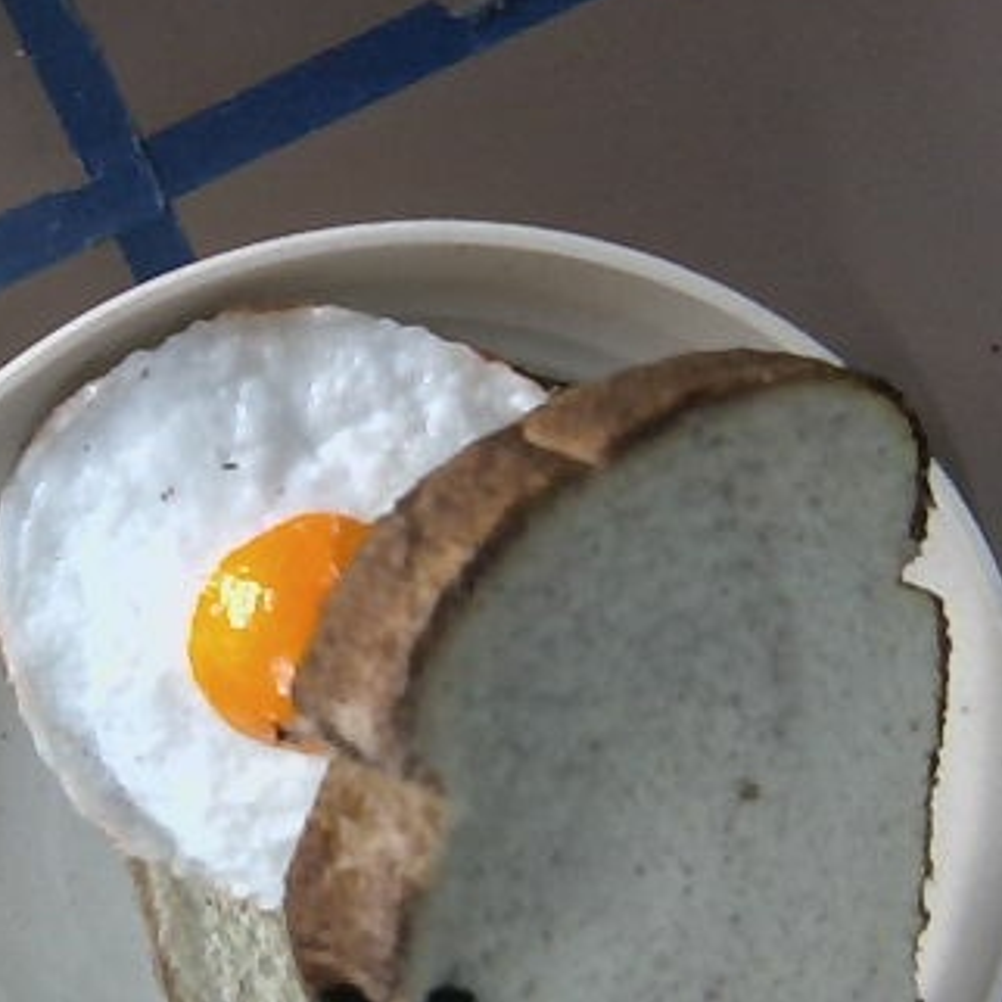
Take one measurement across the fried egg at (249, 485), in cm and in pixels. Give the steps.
Physical size ≈ 8.3 cm
Edge pixels: (82, 807), (341, 310)
Size in pixels = √((341 - 82)² + (807 - 310)²) = 560 px
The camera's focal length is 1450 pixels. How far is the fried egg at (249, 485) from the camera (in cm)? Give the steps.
Distance = focal length · physical size / size in pixels = 1450 · 8.3 / 560 = 21.5 cm
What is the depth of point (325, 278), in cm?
20.5
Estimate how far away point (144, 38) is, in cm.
21.4
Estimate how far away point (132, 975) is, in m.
0.245
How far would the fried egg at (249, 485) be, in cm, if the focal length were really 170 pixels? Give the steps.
Distance = focal length · physical size / size in pixels = 170 · 8.3 / 560 = 2.5 cm
